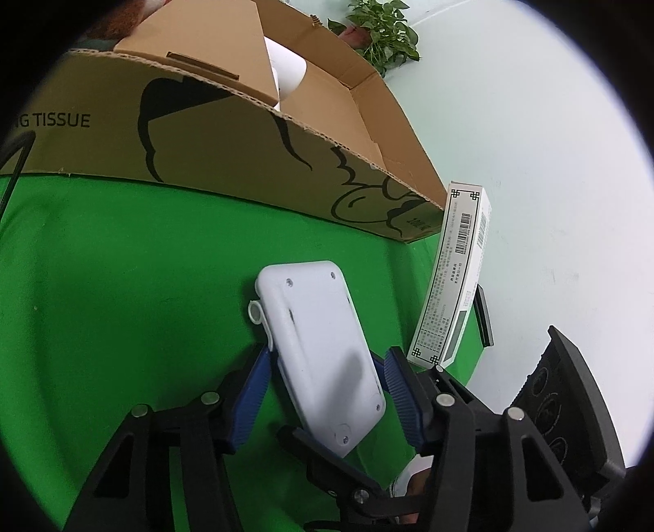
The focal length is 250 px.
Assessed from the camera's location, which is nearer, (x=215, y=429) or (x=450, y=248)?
(x=215, y=429)

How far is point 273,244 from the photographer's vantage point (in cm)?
15.5

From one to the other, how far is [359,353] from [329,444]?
0.054 metres

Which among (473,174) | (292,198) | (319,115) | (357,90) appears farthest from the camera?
(473,174)

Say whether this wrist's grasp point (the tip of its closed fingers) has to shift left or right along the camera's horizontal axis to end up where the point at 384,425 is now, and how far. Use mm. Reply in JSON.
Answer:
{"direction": "right", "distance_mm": 44}

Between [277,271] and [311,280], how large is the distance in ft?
0.067

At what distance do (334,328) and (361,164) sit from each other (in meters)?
0.093

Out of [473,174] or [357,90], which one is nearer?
[357,90]

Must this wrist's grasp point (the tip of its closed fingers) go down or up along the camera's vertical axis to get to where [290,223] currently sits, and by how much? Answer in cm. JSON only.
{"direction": "up", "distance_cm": 7.6}

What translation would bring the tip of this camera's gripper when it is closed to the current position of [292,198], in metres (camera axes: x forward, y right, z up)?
(0.025, -0.023, 0.089)

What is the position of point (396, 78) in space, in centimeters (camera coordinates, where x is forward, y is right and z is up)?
(76.7, 28.2, 85.2)

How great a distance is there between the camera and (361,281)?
21.3 centimetres

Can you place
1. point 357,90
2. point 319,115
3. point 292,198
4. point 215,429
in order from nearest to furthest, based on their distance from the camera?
1. point 215,429
2. point 292,198
3. point 319,115
4. point 357,90

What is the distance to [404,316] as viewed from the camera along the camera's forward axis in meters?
0.250

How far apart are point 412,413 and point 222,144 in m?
0.132

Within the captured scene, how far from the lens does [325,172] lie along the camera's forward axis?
133 mm

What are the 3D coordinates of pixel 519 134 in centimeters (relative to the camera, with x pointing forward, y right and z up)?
(49.8, 58.2, 45.3)

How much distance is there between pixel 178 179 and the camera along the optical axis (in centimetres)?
10.6

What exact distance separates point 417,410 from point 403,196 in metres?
0.151

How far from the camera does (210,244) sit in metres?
0.123

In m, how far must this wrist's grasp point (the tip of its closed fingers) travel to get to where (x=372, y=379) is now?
0.036

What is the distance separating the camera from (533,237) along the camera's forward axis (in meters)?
0.512

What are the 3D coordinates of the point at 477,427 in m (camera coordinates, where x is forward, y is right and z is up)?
(0.061, 0.048, -0.047)

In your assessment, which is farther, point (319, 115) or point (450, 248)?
point (319, 115)

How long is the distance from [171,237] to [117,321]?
0.050 meters

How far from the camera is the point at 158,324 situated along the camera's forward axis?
9.2 cm

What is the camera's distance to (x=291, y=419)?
0.404 feet
